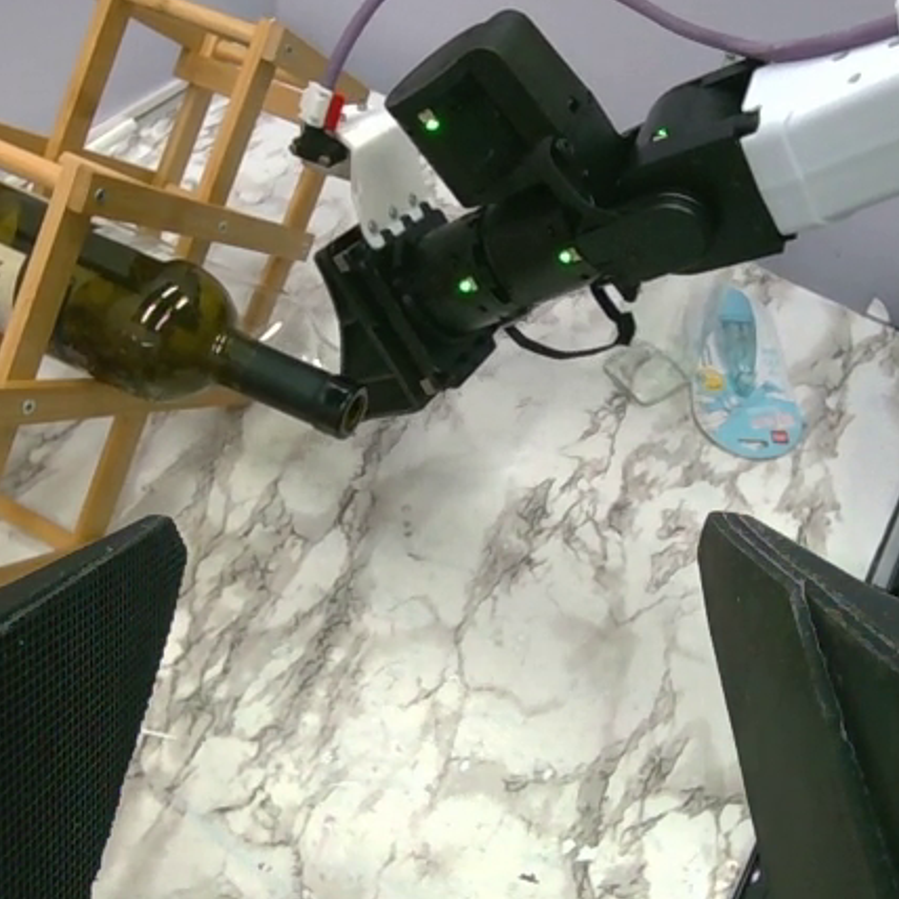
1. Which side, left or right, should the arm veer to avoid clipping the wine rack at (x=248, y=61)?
right
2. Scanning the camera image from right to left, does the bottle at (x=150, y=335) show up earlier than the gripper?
no
